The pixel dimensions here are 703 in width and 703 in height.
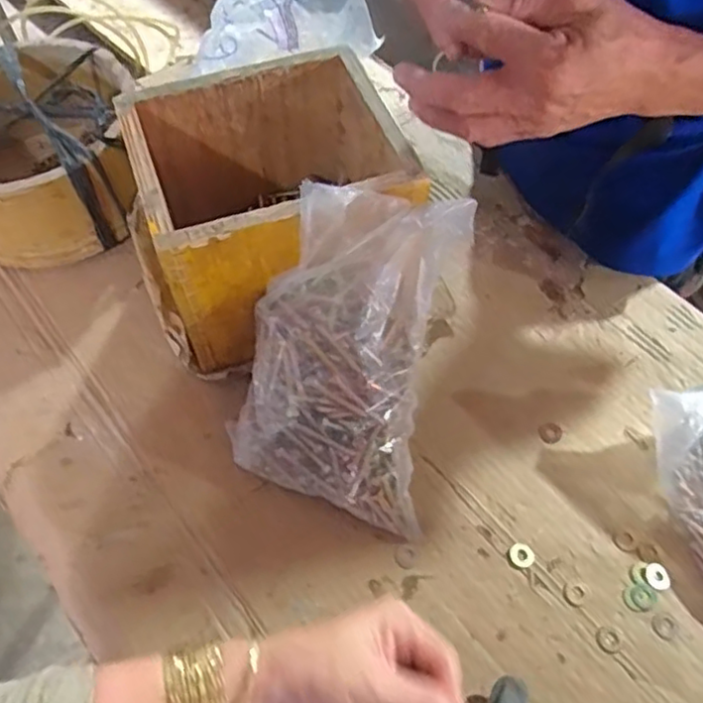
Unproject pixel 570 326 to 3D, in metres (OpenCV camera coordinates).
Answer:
(0.214, -0.024, 0.634)

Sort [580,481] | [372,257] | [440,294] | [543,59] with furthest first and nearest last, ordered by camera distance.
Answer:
1. [440,294]
2. [580,481]
3. [372,257]
4. [543,59]

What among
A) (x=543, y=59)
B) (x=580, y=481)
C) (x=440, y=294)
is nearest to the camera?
(x=543, y=59)

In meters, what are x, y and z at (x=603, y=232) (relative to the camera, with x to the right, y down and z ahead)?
(0.235, -0.111, 0.607)

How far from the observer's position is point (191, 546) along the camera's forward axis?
0.51 metres

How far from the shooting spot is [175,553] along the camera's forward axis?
51.1 centimetres

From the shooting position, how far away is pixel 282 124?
622mm

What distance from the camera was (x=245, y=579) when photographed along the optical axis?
0.50 metres

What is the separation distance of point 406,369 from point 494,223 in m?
0.28

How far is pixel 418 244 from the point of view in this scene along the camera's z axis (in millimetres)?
491

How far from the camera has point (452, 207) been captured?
0.48 metres

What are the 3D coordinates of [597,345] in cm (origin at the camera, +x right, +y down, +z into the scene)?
(23.5, -0.6, 62.2)

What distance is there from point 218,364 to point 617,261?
0.39 metres

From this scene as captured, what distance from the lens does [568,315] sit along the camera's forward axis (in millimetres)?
642

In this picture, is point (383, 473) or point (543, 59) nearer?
point (543, 59)

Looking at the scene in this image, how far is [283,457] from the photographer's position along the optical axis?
50.2 cm

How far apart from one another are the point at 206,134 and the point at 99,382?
247mm

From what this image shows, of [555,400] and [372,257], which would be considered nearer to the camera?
[372,257]

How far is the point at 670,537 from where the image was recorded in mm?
522

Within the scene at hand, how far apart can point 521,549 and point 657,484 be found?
133 millimetres

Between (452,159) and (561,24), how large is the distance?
0.35 meters

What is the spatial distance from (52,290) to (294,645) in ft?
1.55

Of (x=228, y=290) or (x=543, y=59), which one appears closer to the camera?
(x=543, y=59)
